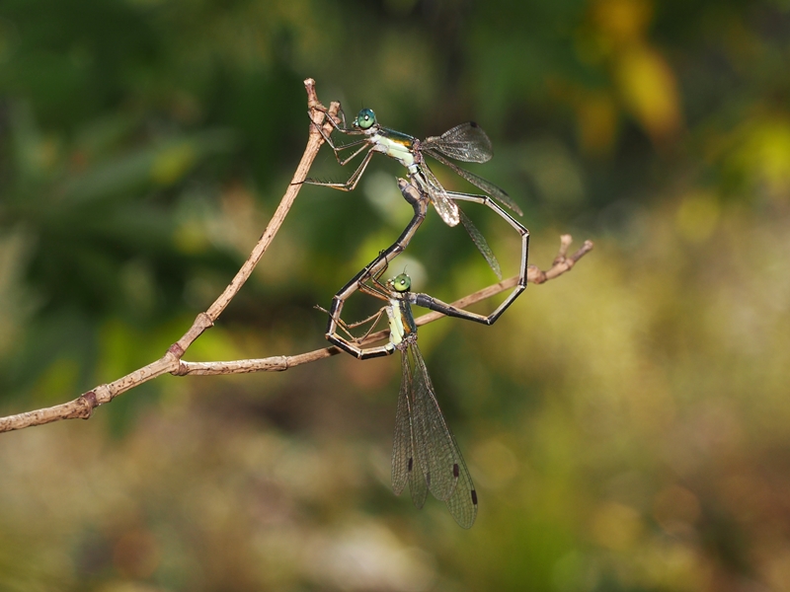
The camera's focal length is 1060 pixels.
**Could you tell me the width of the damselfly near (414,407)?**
Approx. 0.5 cm.

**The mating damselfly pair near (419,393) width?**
Approx. 2.4 cm.

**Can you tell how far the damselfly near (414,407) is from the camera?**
Approx. 12.5 cm.

